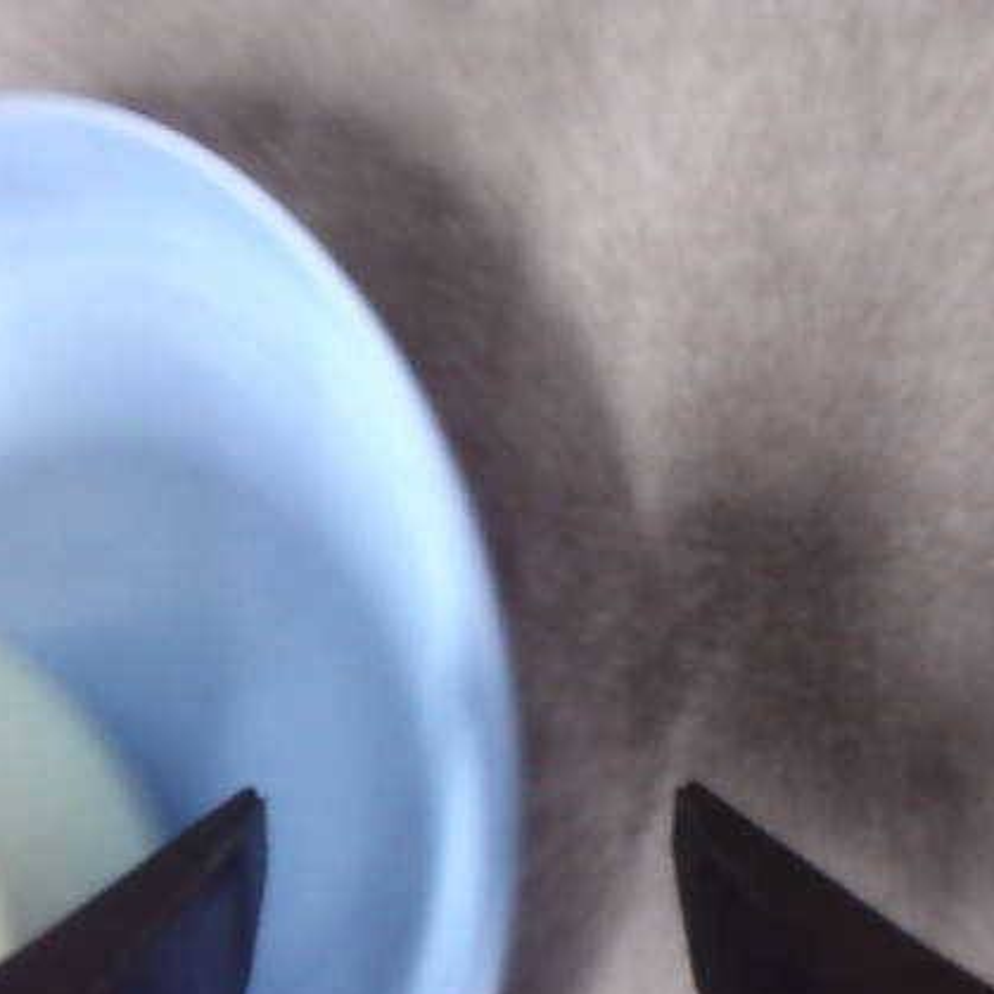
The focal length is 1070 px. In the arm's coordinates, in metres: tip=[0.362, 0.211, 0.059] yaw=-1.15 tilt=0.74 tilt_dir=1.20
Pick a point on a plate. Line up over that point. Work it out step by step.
Plate: at (32, 373)
Going straight down, the gripper lands at: (530, 813)
Gap right in the image ≈ -0.096 m
Gap up in the image ≈ 0.070 m
Image right, in the arm's axes = (cos(yaw), sin(yaw)) = (cos(-1.15), sin(-1.15)) = (0.408, -0.913)
Image up, in the arm's axes = (-sin(yaw), cos(yaw)) = (0.913, 0.408)
Move = gap right × image right + gap up × image up = -0.096 × (0.408, -0.913) + 0.070 × (0.913, 0.408) = (0.025, 0.116) m
New position = tip + move = (0.362, 0.211) + (0.025, 0.116) = (0.387, 0.327) m
Distance to move = √(0.025² + 0.116²) = 0.119 m
Already lined up (within 0.02 m)? 0.119 ≥ 0.02, so no
